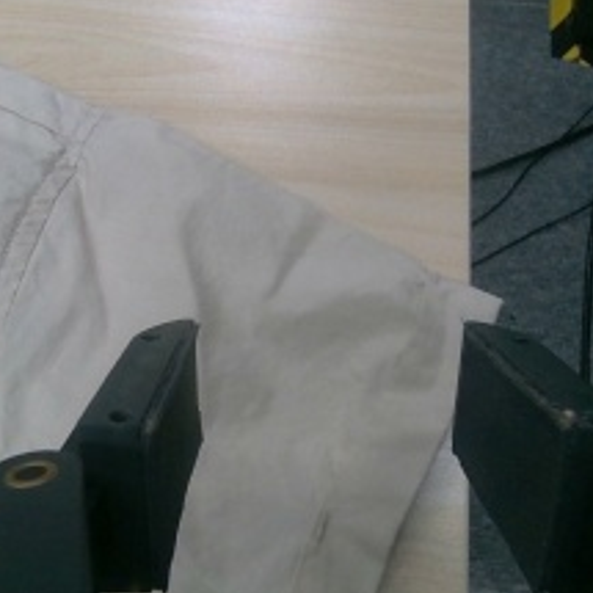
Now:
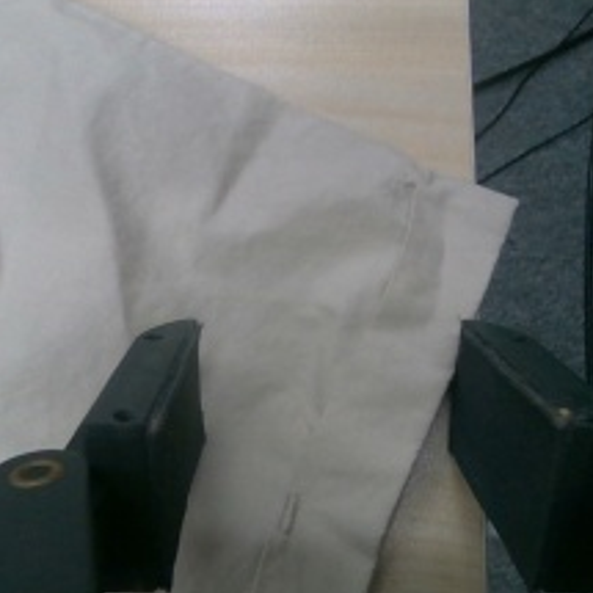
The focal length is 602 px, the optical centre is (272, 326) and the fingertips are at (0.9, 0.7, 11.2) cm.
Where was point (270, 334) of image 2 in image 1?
[311, 390]
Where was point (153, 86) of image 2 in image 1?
[230, 198]
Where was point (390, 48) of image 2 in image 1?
[407, 175]
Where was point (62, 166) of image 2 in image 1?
[156, 251]
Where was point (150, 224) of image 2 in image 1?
[223, 301]
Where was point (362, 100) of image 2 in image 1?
[385, 214]
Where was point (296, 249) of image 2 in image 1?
[333, 327]
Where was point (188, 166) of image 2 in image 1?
[254, 259]
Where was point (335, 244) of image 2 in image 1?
[361, 321]
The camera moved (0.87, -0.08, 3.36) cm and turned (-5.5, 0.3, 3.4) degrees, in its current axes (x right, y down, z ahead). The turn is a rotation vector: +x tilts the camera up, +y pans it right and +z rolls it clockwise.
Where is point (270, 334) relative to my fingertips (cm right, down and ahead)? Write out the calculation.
Same point in image 1: (311, 390)
Lens distortion: small
Corrected for the turn = (311, 390) rotated by (5.5, -0.3, -3.4) degrees = (310, 330)
Parallax in x = 310 - 270 = 40 px
Pixels from centre = 310 - 272 = 38 px
Depth = (focal length × move right - pixels from centre × move ahead) / parallax = (602 × 0.87 - 38 × 3.36) / 40 = (523.74 - 127.68) / 40 = 396.06 / 40 = 9.9 cm
Right of the camera = (x - centre x) × depth / focal length = (270 - 272) × 9.9 / 602 = 0.0 cm
Down from the camera = (y - centre y) × depth / focal length = (334 - 326) × 9.9 / 602 = 0.1 cm
Offset = (right, down, depth) - fingertips = (0.0, 0.1, 9.9) - (0.9, 0.7, 11.2) = (-0.9, -0.6, -1.3) cm
Between the fingers? yes
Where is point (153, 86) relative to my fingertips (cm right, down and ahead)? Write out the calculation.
Same point in image 1: (230, 198)
Lens distortion: small
Corrected for the turn = (230, 198) rotated by (5.5, -0.3, -3.4) degrees = (216, 139)
Parallax in x = 216 - 153 = 63 px
Pixels from centre = 216 - 272 = -56 px
Depth = (focal length × move right - pixels from centre × move ahead) / parallax = (602 × 0.87 - (-56) × 3.36) / 63 = (523.74 - (-188.16)) / 63 = 711.9 / 63 = 11.3 cm
Right of the camera = (x - centre x) × depth / focal length = (153 - 272) × 11.3 / 602 = -2.2 cm
Down from the camera = (y - centre y) × depth / focal length = (86 - 326) × 11.3 / 602 = -4.5 cm
Offset = (right, down, depth) - fingertips = (-2.2, -4.5, 11.3) - (0.9, 0.7, 11.2) = (-3.1, -5.2, 0.1) cm
Between the fingers? no
